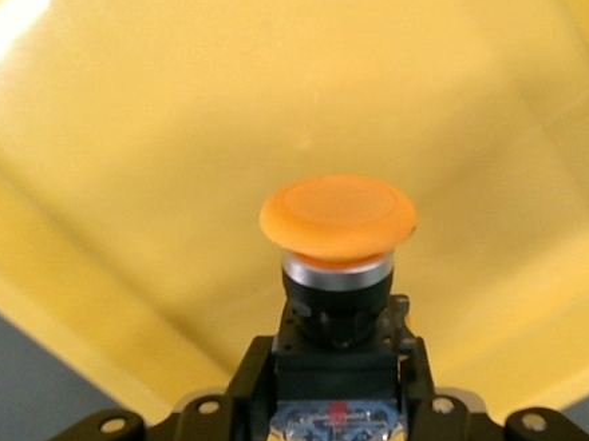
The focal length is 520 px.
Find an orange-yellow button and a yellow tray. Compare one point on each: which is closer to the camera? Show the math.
Orange-yellow button: pixel (328, 218), depth ≈ 13.6 cm
Yellow tray: pixel (162, 47), depth ≈ 18.9 cm
Depths: 13.6 < 18.9
Closer: orange-yellow button
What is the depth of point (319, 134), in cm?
20.5
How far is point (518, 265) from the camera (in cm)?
23.4
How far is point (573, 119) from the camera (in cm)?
20.7
